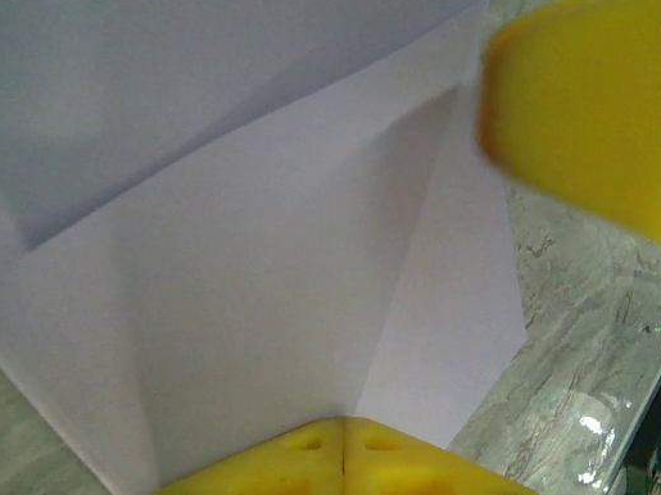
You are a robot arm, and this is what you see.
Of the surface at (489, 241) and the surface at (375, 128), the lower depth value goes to the surface at (375, 128).
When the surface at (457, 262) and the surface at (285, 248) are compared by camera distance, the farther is the surface at (457, 262).
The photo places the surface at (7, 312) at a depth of 54 millimetres.
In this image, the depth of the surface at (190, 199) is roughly 66 millimetres.
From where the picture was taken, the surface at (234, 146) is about 69 millimetres away.
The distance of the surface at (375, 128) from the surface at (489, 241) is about 48 millimetres.
